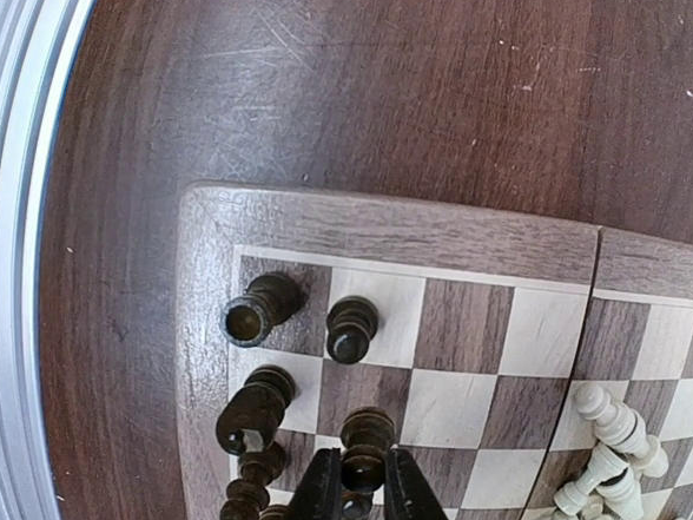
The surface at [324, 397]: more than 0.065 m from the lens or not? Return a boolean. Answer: True
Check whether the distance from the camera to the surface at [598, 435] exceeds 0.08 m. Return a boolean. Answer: True
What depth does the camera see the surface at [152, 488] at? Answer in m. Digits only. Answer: 0.174
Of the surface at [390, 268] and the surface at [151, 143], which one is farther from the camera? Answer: surface at [151, 143]
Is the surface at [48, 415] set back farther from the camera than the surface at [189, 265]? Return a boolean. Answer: True
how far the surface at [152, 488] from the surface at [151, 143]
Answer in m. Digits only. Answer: 0.174
